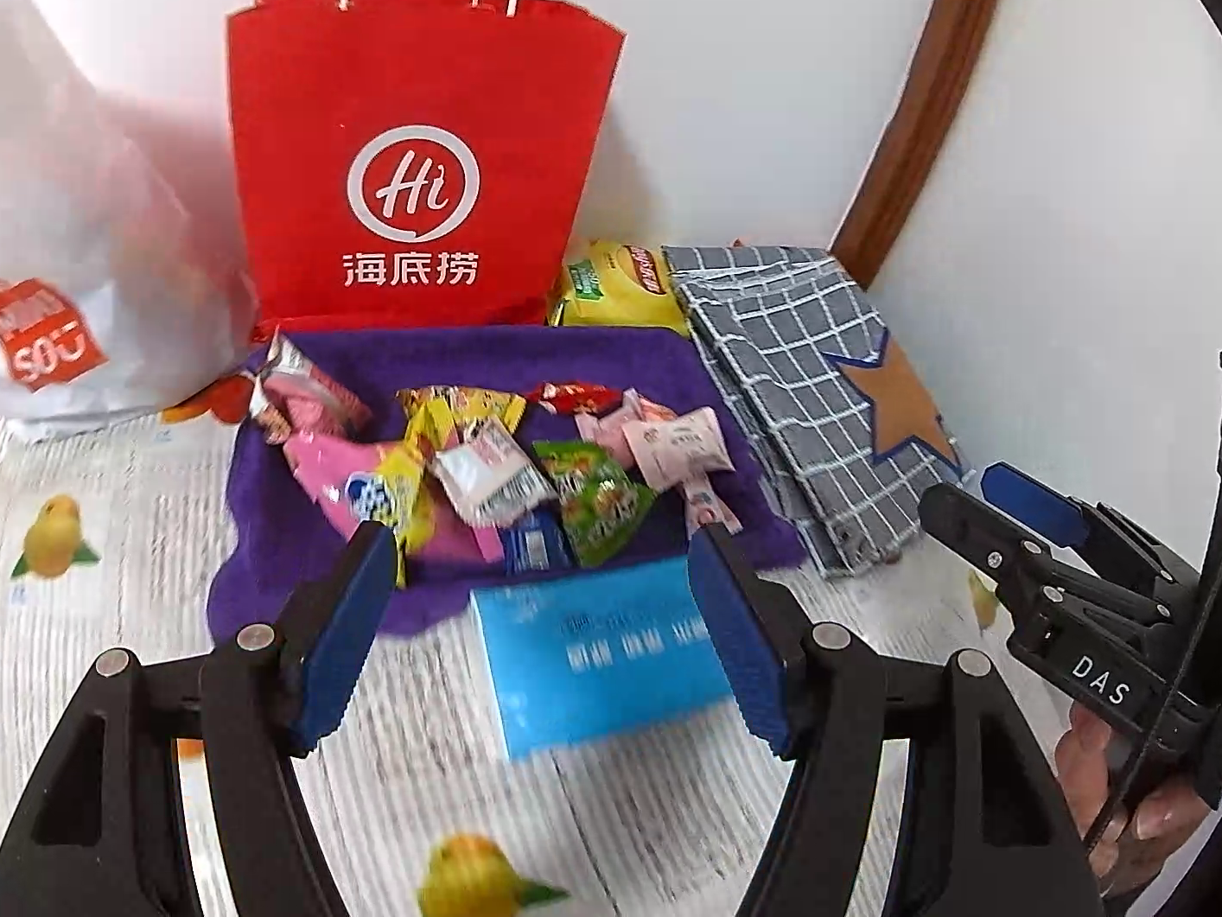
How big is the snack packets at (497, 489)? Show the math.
Physical span: about 5.5 cm
Opposite edges: (466, 441), (516, 519)
Span in pixels = sqrt((516 - 466)^2 + (519 - 441)^2) = 93 px
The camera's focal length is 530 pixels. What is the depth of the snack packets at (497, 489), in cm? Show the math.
Distance = focal length * physical span / span in pixels = 530 * 5.5 / 93 = 31.3 cm
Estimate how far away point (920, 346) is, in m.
0.565
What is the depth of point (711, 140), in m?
0.478
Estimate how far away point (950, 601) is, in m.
0.345
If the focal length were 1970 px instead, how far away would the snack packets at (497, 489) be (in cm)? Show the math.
Distance = focal length * physical span / span in pixels = 1970 * 5.5 / 93 = 116.5 cm
